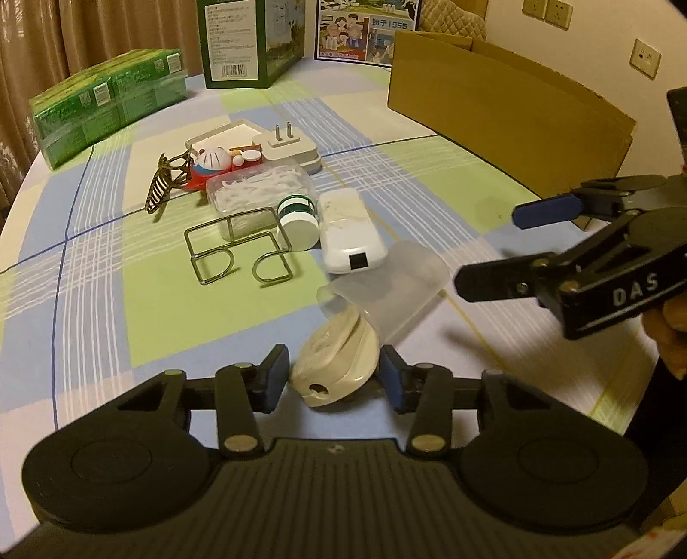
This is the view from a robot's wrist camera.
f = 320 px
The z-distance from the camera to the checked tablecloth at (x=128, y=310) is 0.20 m.
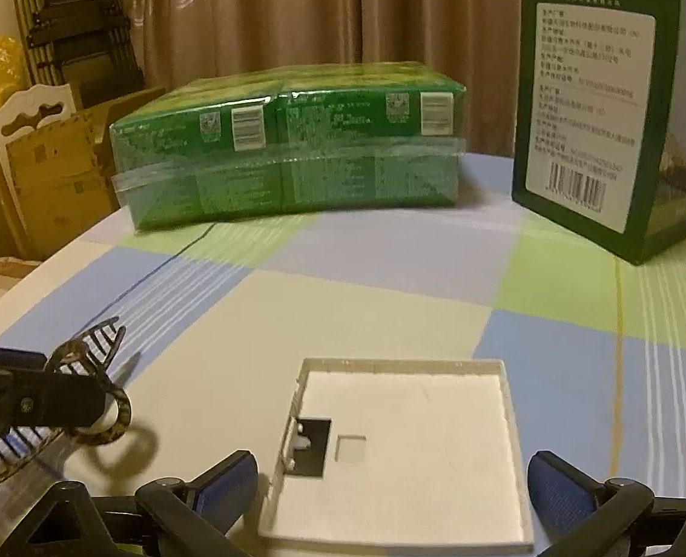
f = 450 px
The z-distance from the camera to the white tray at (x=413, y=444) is 0.16 m.
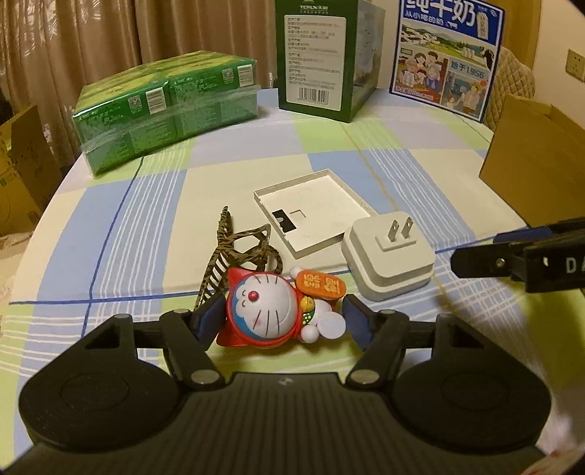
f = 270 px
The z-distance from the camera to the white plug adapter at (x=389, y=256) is 0.18 m.
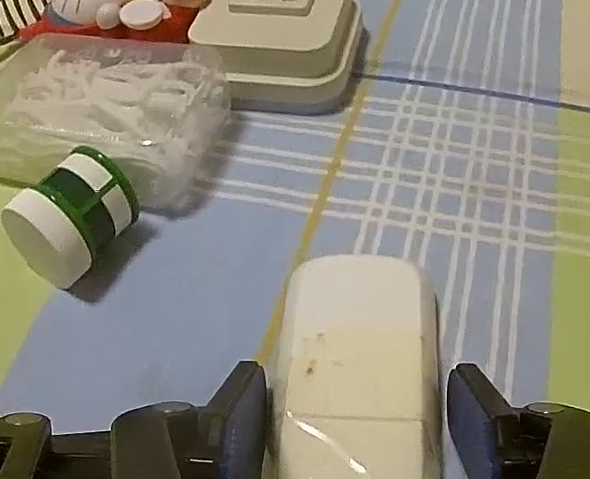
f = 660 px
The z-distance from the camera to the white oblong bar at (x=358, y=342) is 0.15 m.
